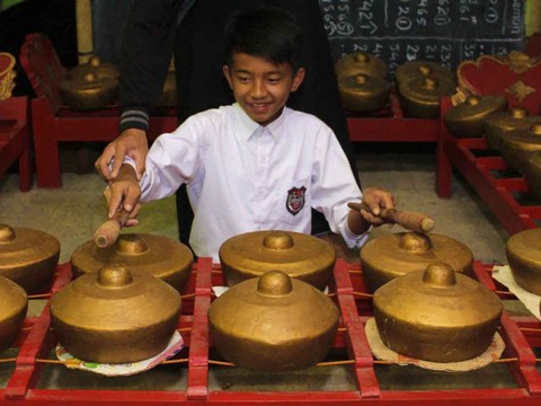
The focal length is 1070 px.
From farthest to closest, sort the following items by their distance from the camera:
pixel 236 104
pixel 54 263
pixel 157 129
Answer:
pixel 157 129, pixel 236 104, pixel 54 263

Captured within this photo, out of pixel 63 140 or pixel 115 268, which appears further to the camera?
pixel 63 140

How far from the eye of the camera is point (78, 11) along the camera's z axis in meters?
5.50

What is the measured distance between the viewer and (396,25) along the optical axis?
5664 mm

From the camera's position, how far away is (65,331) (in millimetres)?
2014

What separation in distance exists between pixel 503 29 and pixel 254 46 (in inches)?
129

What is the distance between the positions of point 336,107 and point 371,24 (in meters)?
2.36

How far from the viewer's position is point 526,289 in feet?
7.97

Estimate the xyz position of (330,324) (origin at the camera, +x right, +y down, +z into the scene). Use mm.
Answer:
(116, 233, 2055)

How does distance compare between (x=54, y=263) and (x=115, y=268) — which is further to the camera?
(x=54, y=263)

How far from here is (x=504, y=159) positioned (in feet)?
13.1

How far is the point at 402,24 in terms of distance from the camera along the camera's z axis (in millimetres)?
5661

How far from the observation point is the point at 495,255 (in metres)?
4.08

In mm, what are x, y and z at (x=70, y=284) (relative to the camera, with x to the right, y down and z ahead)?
(-401, 164, 2123)

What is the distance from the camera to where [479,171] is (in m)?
3.99

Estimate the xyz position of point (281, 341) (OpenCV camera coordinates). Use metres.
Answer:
(0.02, 0.26, 1.97)

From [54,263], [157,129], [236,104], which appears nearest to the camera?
[54,263]

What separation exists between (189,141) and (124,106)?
0.20 metres

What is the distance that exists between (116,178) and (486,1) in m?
3.64

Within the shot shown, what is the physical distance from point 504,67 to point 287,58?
254cm

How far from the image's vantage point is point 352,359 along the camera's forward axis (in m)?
2.08

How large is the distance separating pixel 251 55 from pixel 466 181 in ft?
8.74
